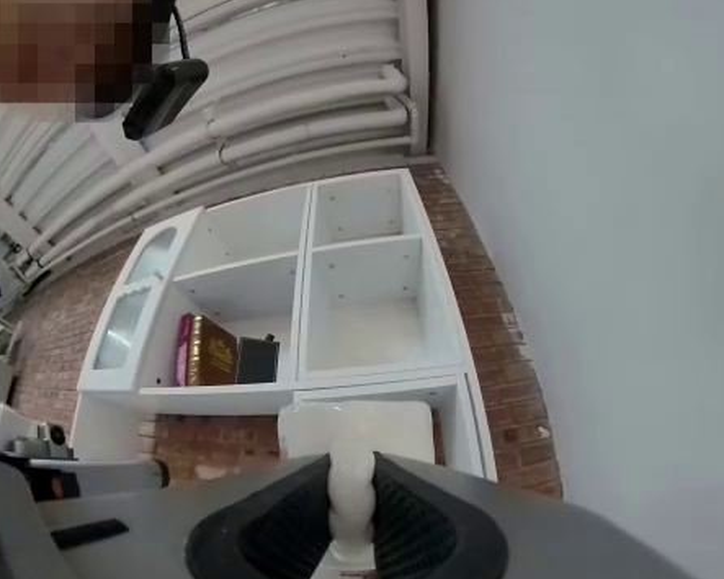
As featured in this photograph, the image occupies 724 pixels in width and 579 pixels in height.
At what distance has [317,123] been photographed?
118.9cm

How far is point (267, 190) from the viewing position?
1475 mm

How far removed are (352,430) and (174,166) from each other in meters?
1.850

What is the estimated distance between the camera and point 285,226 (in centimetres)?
87.1

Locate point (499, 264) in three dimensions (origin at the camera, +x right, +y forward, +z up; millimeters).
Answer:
(517, 878, 107)

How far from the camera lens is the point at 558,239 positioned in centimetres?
56.2

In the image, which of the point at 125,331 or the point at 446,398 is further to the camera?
the point at 125,331

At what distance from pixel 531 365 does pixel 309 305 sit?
69.0cm

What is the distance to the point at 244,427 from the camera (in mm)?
634

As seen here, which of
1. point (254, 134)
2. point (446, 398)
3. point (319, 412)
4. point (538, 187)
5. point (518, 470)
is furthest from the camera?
point (254, 134)

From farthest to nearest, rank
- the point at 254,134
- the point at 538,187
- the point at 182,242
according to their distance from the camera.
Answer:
the point at 254,134
the point at 182,242
the point at 538,187

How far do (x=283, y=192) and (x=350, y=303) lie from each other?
432 mm

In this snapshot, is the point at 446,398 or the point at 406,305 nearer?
the point at 446,398

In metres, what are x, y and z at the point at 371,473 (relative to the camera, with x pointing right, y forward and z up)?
(0.005, 0.088, -0.078)

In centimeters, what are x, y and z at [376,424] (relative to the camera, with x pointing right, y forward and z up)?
(0.8, 11.6, -7.0)

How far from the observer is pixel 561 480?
1.467 ft

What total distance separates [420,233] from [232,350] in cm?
62.5

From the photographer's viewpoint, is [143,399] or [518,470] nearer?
[143,399]

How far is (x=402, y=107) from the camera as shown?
1.181 metres

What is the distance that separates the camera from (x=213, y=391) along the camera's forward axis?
396 mm

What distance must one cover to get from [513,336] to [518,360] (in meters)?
0.085

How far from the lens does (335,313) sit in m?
0.753

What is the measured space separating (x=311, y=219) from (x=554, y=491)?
3.300 feet
